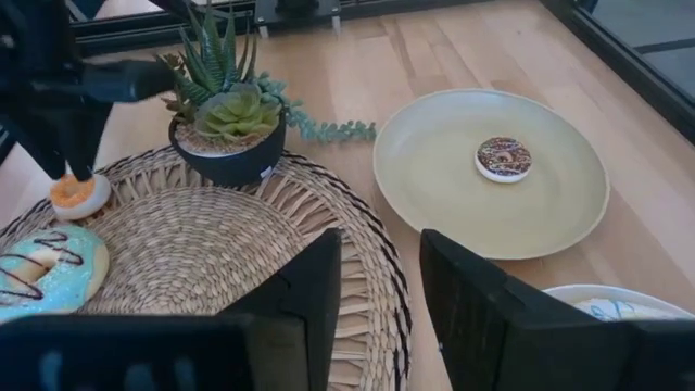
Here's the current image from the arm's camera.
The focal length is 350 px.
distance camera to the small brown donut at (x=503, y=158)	31.9 centimetres
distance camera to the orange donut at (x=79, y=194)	31.8 centimetres
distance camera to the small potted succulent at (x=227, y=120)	28.2 centimetres
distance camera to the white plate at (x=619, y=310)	21.7 centimetres
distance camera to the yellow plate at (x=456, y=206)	30.6 centimetres
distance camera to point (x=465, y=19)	51.0 centimetres
